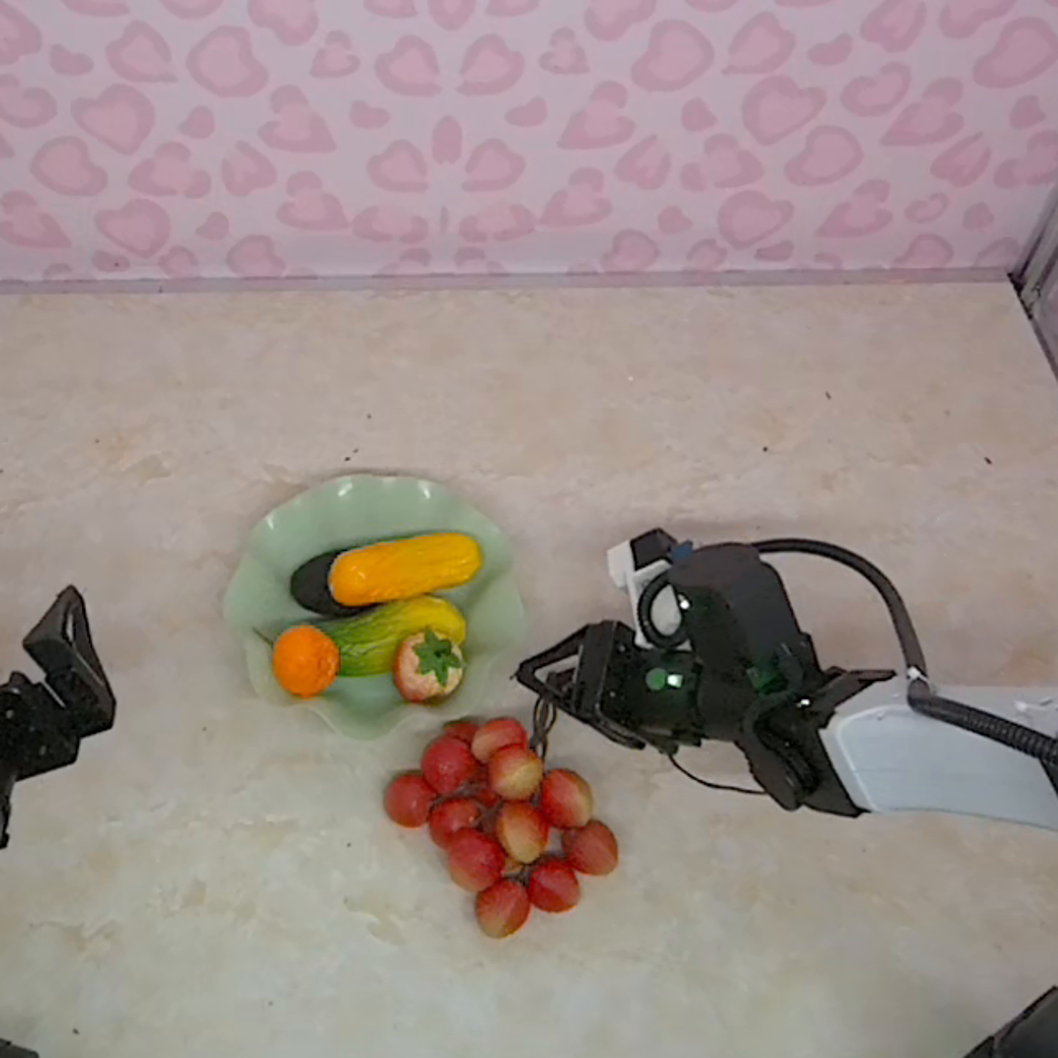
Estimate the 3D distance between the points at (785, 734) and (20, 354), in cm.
79.1
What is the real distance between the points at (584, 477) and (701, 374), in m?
0.173
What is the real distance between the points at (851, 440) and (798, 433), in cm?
4.8
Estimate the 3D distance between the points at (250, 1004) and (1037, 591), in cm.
69.5
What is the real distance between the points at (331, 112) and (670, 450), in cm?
43.3
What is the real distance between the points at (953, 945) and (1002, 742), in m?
0.435
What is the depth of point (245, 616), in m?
0.953
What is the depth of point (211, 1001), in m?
0.819
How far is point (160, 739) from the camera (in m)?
0.934
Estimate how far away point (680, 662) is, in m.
0.807
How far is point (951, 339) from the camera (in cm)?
119.3
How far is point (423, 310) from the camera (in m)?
1.211
